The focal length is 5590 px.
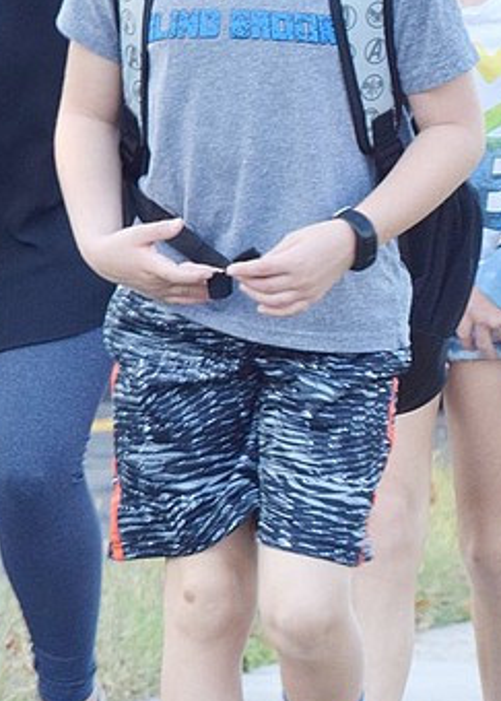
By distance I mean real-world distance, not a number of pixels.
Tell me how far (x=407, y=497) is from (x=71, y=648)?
1.79ft

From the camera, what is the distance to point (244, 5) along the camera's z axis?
22.3 feet

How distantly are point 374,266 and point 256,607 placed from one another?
0.50 m

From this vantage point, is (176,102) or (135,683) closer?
(176,102)

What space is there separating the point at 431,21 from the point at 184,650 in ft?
2.76

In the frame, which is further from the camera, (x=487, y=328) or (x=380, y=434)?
(x=487, y=328)

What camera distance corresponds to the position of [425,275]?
7.53 metres

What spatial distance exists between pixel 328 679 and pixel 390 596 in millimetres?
1340

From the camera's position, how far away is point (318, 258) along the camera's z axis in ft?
21.3

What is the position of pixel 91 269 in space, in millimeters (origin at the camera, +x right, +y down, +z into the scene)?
(-205, -105, 7202)

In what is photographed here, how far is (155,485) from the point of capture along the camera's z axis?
6886mm

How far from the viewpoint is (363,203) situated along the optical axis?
22.0 feet

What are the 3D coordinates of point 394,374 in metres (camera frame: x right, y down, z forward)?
(0.18, 0.03, 6.97)

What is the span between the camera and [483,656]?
875cm

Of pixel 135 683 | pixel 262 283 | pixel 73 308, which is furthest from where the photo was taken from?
pixel 135 683

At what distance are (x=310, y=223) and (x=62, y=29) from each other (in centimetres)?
53

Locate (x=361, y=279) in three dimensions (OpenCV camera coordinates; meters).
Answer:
(0.14, -0.09, 6.89)

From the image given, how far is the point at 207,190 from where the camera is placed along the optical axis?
680 centimetres

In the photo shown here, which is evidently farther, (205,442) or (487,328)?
(487,328)

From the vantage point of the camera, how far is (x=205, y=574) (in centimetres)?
693

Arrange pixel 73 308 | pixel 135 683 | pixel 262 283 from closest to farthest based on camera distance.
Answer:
pixel 262 283, pixel 73 308, pixel 135 683

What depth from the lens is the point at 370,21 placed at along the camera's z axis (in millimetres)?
6787

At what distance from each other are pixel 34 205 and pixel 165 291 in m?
1.36
